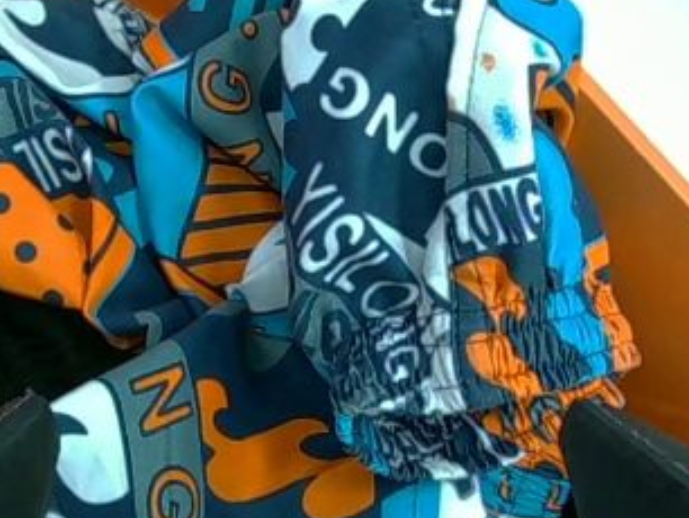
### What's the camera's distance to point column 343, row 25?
Approximately 23.7 centimetres

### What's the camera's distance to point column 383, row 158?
Approximately 23.1 centimetres

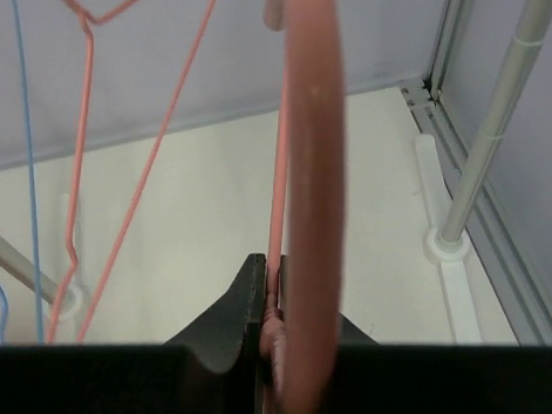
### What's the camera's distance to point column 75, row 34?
Approximately 62.3 centimetres

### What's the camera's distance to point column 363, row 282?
Approximately 62.5 centimetres

